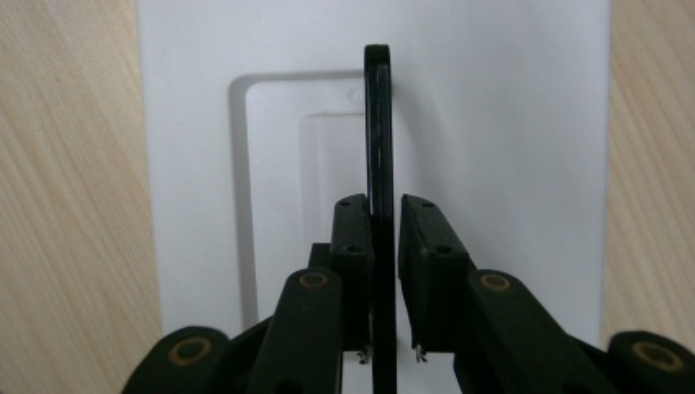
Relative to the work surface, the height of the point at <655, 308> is 0 millimetres.
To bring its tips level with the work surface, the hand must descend 50 millimetres.
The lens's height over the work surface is 161 millimetres.
